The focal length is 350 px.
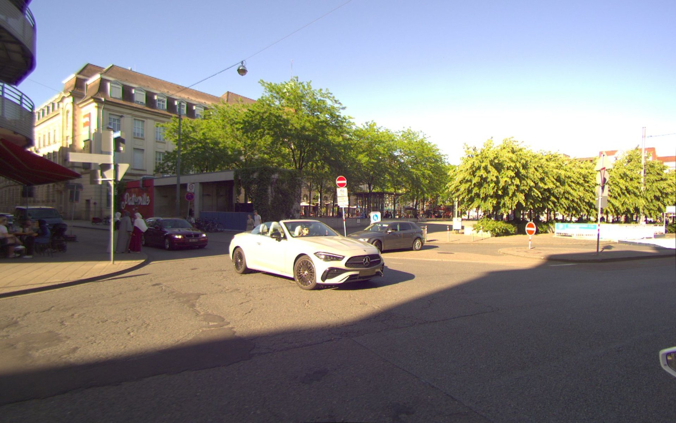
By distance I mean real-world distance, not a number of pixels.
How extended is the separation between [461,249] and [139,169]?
55.8 meters

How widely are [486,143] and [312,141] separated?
554 inches

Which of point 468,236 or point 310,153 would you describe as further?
point 310,153

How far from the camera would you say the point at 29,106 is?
41.1ft

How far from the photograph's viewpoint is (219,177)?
29837mm

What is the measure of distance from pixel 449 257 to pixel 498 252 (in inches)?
105

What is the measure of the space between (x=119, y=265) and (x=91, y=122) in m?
52.5

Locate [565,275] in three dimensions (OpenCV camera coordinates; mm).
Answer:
(5799, 1514, 8945)

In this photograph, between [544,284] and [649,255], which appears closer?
[544,284]

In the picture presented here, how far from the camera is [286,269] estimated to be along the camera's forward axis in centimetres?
744

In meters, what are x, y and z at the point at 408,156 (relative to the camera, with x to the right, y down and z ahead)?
(9.90, -8.08, 50.72)

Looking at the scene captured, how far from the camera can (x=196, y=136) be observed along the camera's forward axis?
42.6 m

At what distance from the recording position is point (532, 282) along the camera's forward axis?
8.05 m

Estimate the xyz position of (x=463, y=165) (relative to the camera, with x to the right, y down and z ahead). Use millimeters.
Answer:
(9142, -3493, 25766)

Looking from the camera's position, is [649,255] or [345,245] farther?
[649,255]

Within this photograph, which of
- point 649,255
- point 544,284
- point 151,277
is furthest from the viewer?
point 649,255

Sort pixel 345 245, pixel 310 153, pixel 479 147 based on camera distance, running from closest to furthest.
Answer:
pixel 345 245 < pixel 479 147 < pixel 310 153

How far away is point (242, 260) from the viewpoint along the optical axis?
8.86 m

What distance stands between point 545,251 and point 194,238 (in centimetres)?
1524

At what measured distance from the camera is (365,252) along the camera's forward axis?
7.08 m

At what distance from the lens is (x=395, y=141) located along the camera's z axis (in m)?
47.0

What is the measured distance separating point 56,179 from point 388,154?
119 ft

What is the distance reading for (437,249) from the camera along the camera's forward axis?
1582 cm
